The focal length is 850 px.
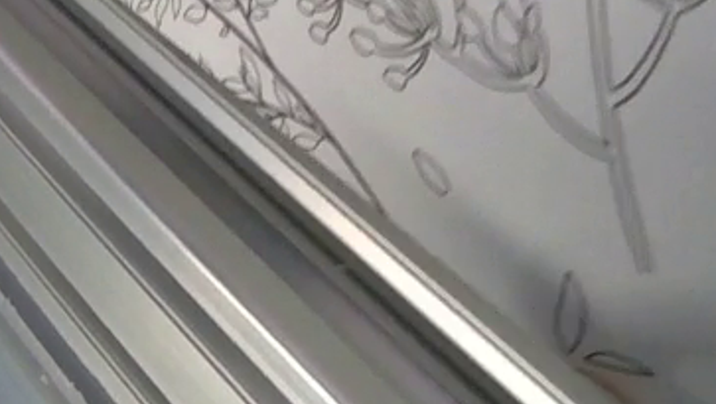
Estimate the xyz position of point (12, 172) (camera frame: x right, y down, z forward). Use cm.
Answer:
(-8.0, -0.7, 18.7)

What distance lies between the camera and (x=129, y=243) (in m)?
0.164

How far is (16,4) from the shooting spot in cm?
17.3

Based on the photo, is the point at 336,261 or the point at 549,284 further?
the point at 336,261

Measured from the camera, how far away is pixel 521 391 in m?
0.116

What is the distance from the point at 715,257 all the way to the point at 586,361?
22mm

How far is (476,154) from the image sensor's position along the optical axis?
108 millimetres

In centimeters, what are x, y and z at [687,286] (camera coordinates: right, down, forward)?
(3.4, 0.9, 9.6)

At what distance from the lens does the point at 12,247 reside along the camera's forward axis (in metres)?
0.197

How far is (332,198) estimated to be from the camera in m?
0.127

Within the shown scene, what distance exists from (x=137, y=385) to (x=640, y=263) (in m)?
0.117

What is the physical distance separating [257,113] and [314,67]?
0.015 m

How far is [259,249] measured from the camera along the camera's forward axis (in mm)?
143

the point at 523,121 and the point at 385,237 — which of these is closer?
the point at 523,121

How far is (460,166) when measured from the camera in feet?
0.360

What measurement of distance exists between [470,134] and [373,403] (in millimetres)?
49

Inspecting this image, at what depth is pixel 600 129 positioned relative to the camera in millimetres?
96

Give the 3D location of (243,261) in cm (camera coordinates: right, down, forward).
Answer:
(-2.0, 1.0, 14.6)

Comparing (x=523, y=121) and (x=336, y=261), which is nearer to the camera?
(x=523, y=121)

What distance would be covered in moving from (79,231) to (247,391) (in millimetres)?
52
